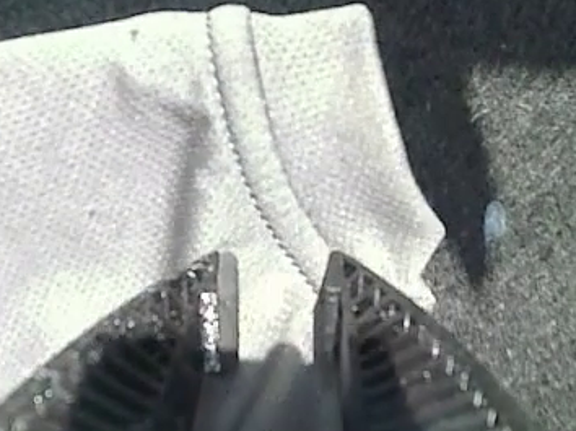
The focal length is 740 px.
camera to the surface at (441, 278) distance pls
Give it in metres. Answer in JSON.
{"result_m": 0.161}
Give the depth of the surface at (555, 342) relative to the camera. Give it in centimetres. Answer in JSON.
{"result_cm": 16.5}
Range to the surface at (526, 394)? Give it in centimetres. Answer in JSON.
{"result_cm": 16.6}
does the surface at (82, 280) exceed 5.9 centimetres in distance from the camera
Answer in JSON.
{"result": true}
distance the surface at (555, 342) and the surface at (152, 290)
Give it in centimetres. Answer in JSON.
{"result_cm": 9.3}
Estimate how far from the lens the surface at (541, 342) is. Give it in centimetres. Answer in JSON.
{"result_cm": 16.5}
